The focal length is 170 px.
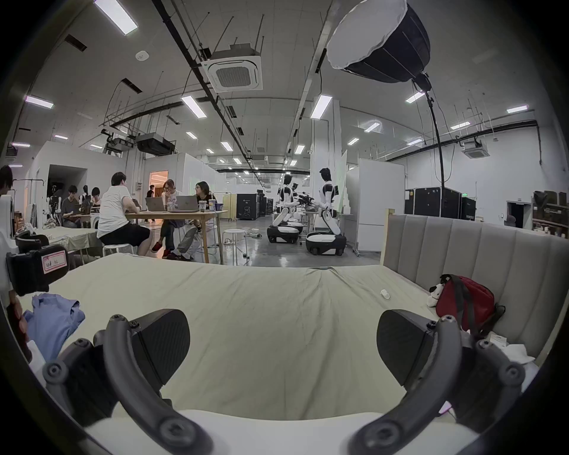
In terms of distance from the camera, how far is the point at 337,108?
5180 millimetres

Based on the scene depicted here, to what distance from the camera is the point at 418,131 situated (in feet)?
18.243

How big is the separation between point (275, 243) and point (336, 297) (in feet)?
10.244

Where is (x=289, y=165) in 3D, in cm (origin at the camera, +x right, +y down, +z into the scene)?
(24.6, -311.1, 810.7)

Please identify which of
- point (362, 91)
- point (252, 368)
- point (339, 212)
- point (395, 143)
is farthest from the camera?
point (395, 143)

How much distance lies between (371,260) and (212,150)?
27.887 ft

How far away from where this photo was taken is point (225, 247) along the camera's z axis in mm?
3104

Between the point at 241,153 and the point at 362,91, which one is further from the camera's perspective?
the point at 241,153

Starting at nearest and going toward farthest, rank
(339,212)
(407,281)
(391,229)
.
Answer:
1. (407,281)
2. (391,229)
3. (339,212)

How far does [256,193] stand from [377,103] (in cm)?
655.3

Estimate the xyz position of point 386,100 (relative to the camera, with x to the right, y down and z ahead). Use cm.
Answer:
(359.1, -452.4, 413.6)

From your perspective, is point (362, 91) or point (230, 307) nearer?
point (230, 307)

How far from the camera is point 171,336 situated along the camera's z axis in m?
0.068

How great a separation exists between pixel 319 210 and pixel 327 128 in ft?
13.791

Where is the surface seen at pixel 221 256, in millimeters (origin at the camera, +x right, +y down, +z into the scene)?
(-914, 408, 2297)

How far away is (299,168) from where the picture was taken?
812.5 cm

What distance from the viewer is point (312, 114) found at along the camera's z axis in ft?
12.693

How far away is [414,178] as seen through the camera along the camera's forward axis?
18.687ft

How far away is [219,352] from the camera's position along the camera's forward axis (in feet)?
1.046

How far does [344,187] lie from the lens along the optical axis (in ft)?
10.780

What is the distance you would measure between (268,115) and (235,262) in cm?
660.8

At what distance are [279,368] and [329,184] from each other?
108.73 inches

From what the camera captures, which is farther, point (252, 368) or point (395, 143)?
point (395, 143)
